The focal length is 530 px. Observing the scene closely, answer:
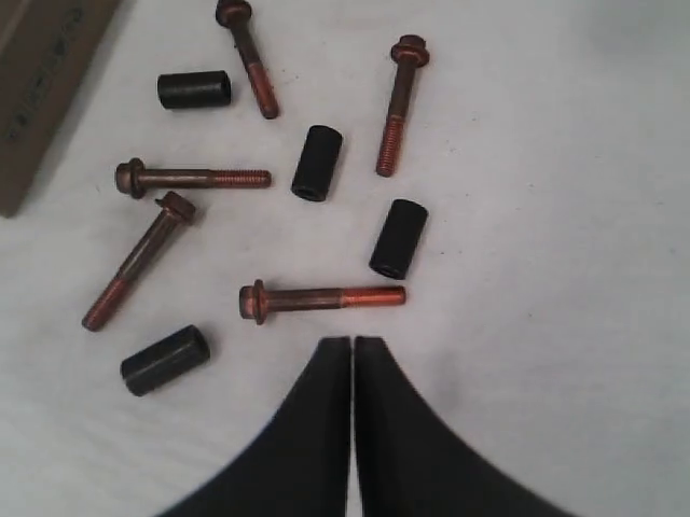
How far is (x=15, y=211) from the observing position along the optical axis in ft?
0.838

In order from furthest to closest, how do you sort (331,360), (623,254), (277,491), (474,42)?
1. (474,42)
2. (623,254)
3. (331,360)
4. (277,491)

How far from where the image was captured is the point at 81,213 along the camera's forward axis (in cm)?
25.2

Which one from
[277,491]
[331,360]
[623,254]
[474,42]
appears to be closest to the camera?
[277,491]

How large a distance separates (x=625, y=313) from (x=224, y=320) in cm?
16.7

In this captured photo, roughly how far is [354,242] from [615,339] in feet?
0.371

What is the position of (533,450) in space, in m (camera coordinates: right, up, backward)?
(0.072, -0.083, -0.207)

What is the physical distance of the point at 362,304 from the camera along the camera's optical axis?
223mm

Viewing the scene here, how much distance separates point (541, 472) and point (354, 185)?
0.139 meters

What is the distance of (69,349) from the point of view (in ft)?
0.774

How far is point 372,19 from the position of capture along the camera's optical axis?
10.59 inches

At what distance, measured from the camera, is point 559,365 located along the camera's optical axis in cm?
21.5

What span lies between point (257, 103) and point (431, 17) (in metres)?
0.097

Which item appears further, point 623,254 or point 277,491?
point 623,254

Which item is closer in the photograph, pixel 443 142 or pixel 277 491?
pixel 277 491

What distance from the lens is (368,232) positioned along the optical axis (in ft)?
0.779

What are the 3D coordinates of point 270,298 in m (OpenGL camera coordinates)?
(-0.032, -0.027, -0.222)

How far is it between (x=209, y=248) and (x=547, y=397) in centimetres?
15.6

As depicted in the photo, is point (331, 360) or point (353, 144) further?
point (353, 144)

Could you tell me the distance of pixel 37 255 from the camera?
0.249 m

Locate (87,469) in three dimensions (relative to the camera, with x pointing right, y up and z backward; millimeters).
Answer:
(-107, -97, -222)

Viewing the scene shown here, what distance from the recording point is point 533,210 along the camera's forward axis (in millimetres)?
234

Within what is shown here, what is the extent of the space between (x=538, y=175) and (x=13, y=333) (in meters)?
0.245
